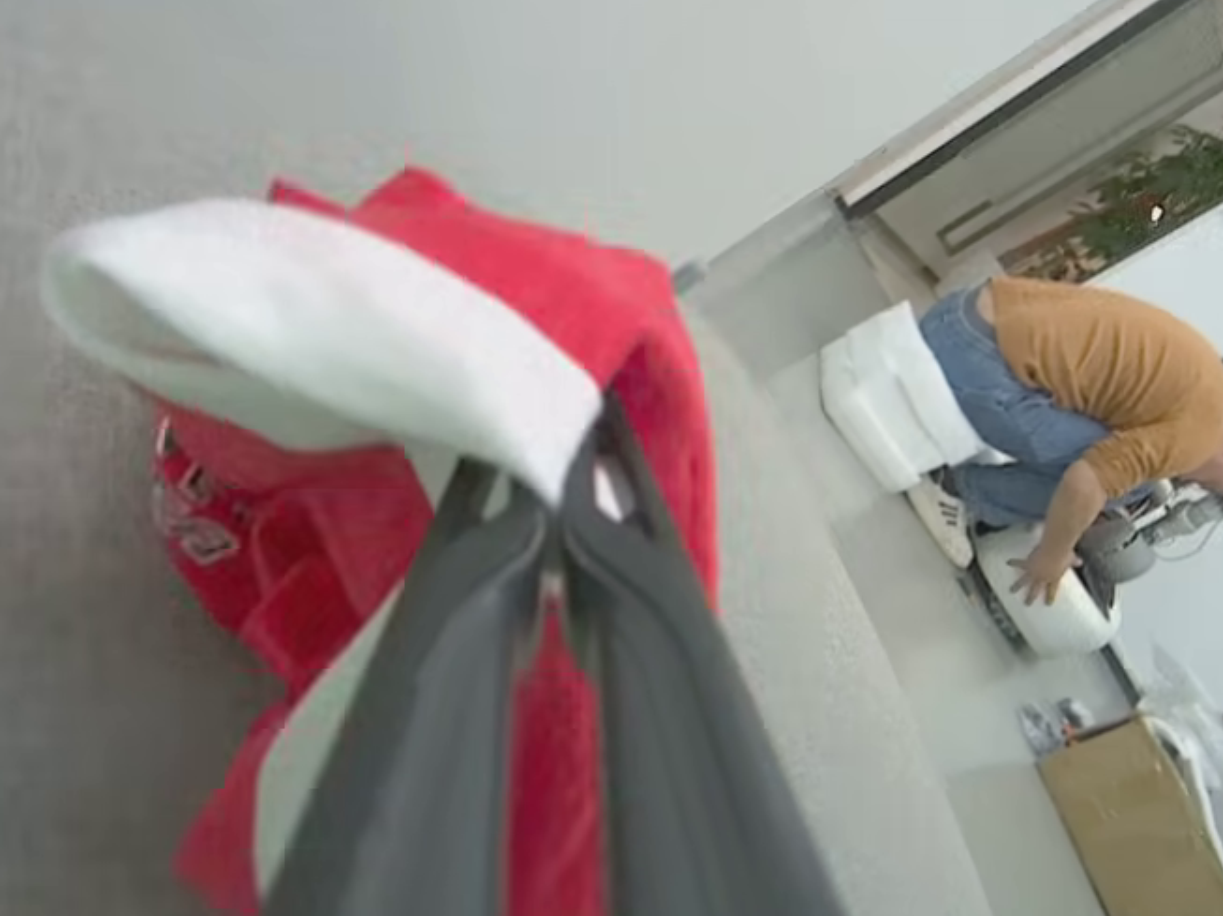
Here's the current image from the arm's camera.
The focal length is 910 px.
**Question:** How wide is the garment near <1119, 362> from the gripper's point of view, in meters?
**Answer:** Around 0.32 m.

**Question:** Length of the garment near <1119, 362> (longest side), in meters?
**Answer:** Around 0.54 m.

